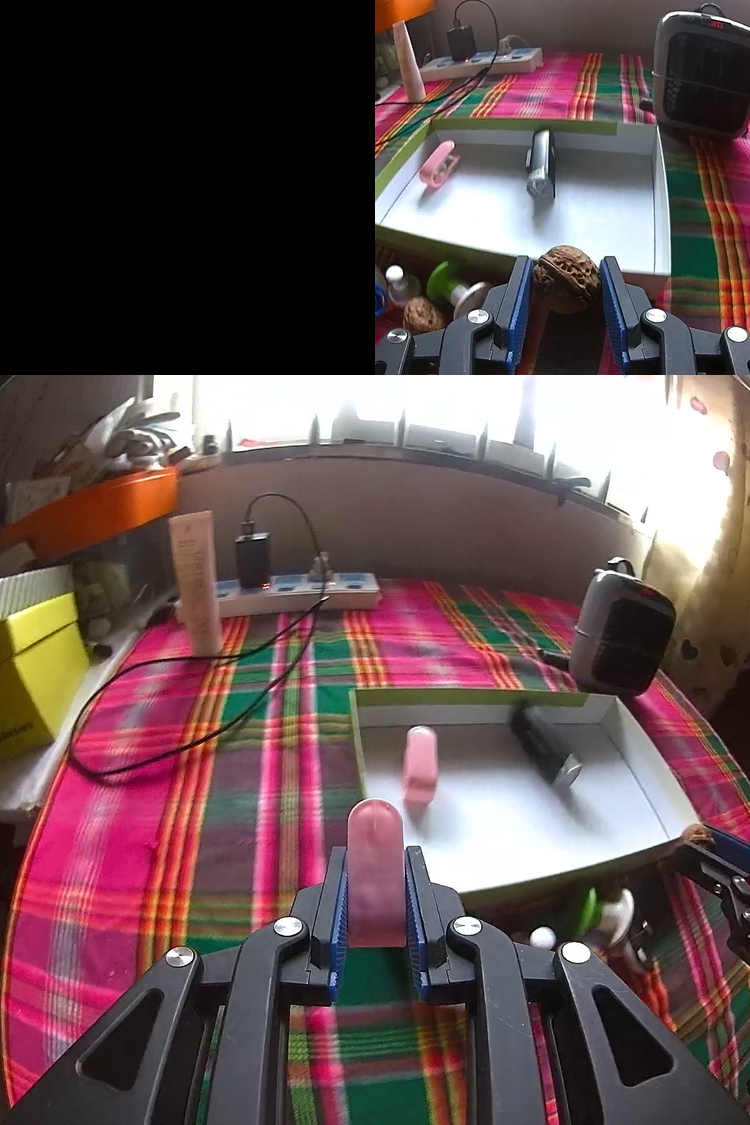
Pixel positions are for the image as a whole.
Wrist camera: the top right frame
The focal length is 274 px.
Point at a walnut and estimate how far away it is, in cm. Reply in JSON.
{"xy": [566, 278], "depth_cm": 10.7}
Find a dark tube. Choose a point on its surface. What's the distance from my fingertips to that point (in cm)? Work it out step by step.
Where the fingertips would meet: at (565, 270), depth ≈ 12.9 cm
Dark tube: at (542, 164), depth ≈ 21.4 cm
Forward = object depth - fingertip depth = 21.4 - 12.9 = 8.5 cm
Right of the fingertips ≈ -1.7 cm
Down from the fingertips ≈ -6.1 cm
Total distance = sqrt(forward^2 + right^2 + down^2) = sqrt(8.5^2 + (-1.7)^2 + (-6.1)^2) = 10.6 cm
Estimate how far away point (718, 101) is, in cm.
23.6
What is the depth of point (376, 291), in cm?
15.1
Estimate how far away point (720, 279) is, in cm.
16.2
